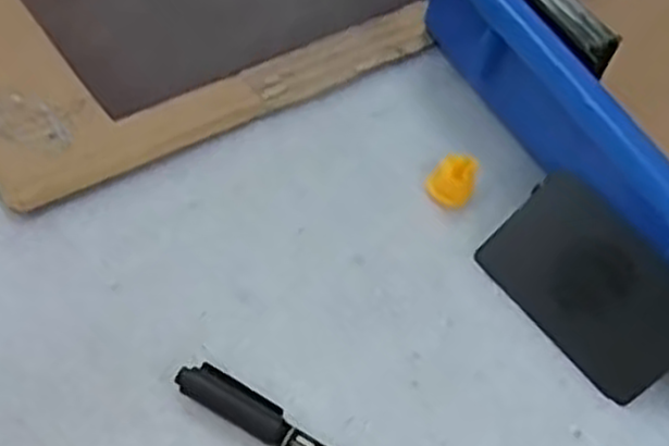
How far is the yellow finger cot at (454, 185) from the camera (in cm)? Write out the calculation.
Opposite edges: (451, 154), (451, 210)
Physical size ≈ 2.6 cm
Apparent size = 210 - 154 = 56 px
Focal length ≈ 860 px
Depth = focal length * physical size / apparent size = 860 * 2.6 / 56 = 39.9 cm
